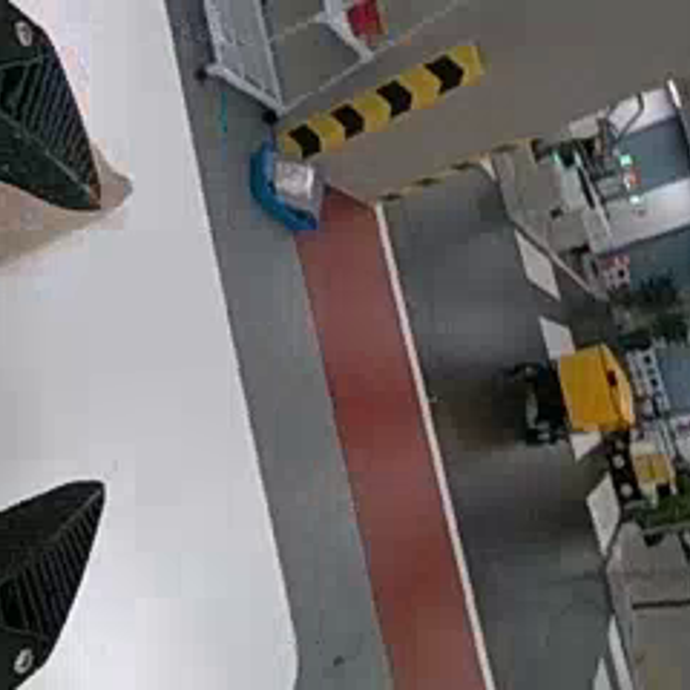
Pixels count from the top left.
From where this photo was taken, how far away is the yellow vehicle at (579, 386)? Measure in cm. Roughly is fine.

434 centimetres

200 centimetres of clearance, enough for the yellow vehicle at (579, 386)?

yes

